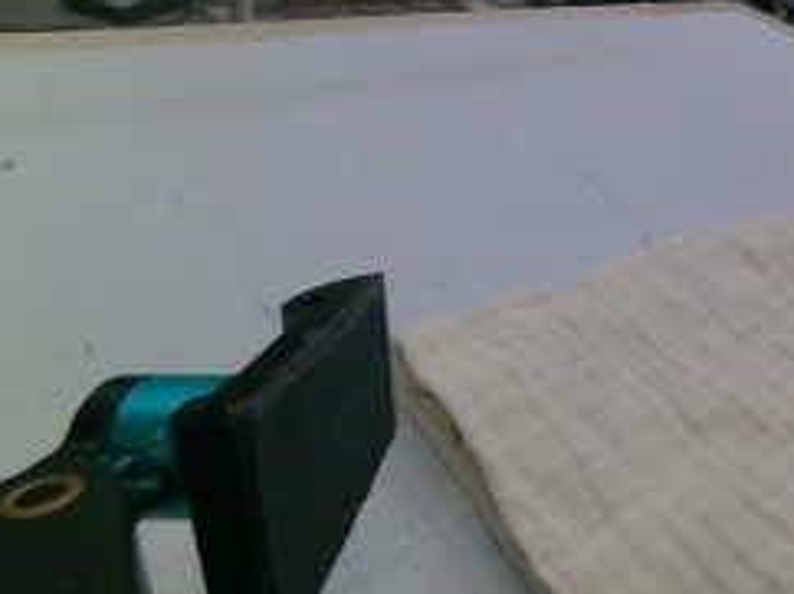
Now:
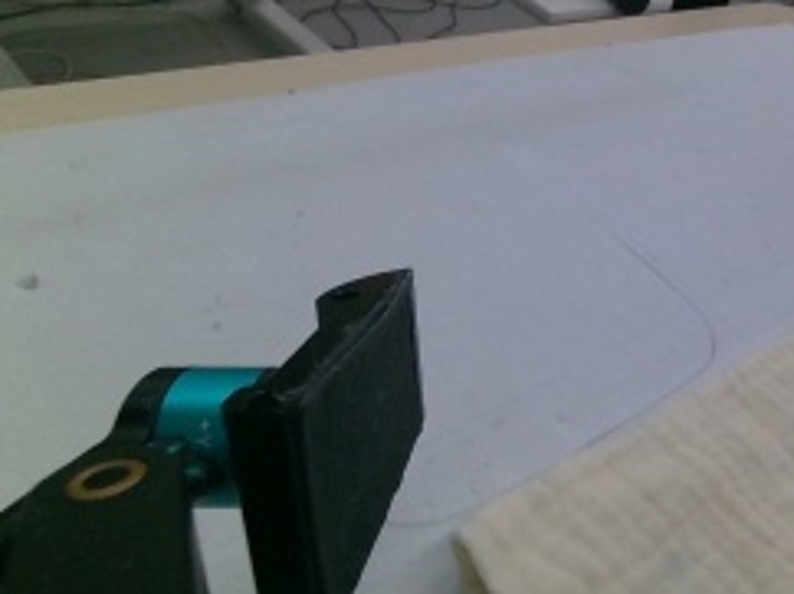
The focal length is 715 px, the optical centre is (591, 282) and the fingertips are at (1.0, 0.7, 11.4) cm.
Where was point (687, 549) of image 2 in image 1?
[605, 368]
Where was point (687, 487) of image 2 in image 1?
[608, 322]
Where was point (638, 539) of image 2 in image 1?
[558, 354]
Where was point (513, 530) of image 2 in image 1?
[442, 336]
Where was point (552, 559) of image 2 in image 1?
[477, 359]
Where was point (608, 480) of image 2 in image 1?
[533, 310]
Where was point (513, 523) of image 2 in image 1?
[442, 331]
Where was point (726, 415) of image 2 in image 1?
[649, 275]
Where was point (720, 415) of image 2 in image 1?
[643, 275]
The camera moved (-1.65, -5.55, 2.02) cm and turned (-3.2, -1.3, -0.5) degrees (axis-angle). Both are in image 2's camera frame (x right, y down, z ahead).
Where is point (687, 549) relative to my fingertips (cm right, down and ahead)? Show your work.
Match in image 1: (605, 368)
Lens distortion: small
Corrected for the turn = (605, 368) rotated by (3.2, 1.3, 0.5) degrees = (621, 328)
Parallax in y = 328 - 549 = -221 px
Pixels from centre = 328 - 282 = 46 px
Depth = (focal length * move down - pixels from centre * move ahead) / parallax = (715 * (-5.55) - 46 * 2.02) / (-221) = (-3968.25 - 92.92) / (-221) = -4061.17 / (-221) = 18.4 cm
Right of the camera = (x - centre x) * depth / focal length = (687 - 591) * 18.4 / 715 = 2.5 cm
Down from the camera = (y - centre y) * depth / focal length = (549 - 282) * 18.4 / 715 = 6.9 cm
Offset = (right, down, depth) - fingertips = (2.5, 6.9, 18.4) - (1.0, 0.7, 11.4) = (1.5, 6.2, 7.0) cm
Between the fingers? no
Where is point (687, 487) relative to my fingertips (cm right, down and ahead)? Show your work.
Match in image 1: (608, 322)
Lens distortion: small
Corrected for the turn = (608, 322) rotated by (3.2, 1.3, 0.5) degrees = (624, 282)
Parallax in y = 282 - 487 = -205 px
Pixels from centre = 282 - 282 = 0 px
Depth = (focal length * move down - pixels from centre * move ahead) / parallax = (715 * (-5.55) - 0 * 2.02) / (-205) = (-3968.25 - 0) / (-205) = -3968.25 / (-205) = 19.4 cm
Right of the camera = (x - centre x) * depth / focal length = (687 - 591) * 19.4 / 715 = 2.6 cm
Down from the camera = (y - centre y) * depth / focal length = (487 - 282) * 19.4 / 715 = 5.6 cm
Offset = (right, down, depth) - fingertips = (2.6, 5.6, 19.4) - (1.0, 0.7, 11.4) = (1.6, 4.9, 8.0) cm
Between the fingers? no
